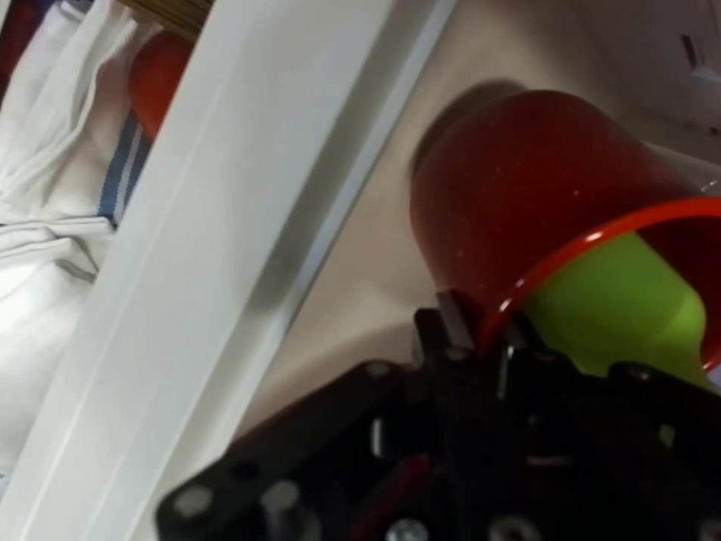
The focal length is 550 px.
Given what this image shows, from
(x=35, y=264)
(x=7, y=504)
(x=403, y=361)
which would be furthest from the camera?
(x=35, y=264)

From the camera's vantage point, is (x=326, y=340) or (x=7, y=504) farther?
(x=326, y=340)

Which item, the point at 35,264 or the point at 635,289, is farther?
the point at 35,264

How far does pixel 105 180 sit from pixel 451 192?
289mm

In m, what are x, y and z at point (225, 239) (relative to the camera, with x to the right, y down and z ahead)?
(-0.034, -0.008, 0.140)

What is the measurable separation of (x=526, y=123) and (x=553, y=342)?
6.5 cm

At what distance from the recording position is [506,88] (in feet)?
0.77

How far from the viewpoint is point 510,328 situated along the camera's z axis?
14.6cm

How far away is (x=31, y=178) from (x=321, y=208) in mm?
275

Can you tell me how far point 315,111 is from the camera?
5.02 inches

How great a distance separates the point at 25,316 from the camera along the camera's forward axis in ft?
1.20

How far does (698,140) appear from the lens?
10.77 inches

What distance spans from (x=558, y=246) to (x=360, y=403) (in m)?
0.06

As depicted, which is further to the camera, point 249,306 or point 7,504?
point 7,504

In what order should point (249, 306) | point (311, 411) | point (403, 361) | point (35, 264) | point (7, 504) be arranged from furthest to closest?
1. point (35, 264)
2. point (403, 361)
3. point (7, 504)
4. point (249, 306)
5. point (311, 411)

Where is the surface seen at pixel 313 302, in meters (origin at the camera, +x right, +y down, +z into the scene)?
(-0.018, 0.012, 0.215)

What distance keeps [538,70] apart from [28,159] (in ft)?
0.95

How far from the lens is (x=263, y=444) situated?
3.79 inches

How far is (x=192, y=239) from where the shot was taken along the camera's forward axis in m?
0.15

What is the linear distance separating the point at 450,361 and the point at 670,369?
0.06 meters

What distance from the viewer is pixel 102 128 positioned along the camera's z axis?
1.171 ft

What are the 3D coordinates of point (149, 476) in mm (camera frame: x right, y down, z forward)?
(-57, 55, 148)

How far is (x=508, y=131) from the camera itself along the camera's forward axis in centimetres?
16.6
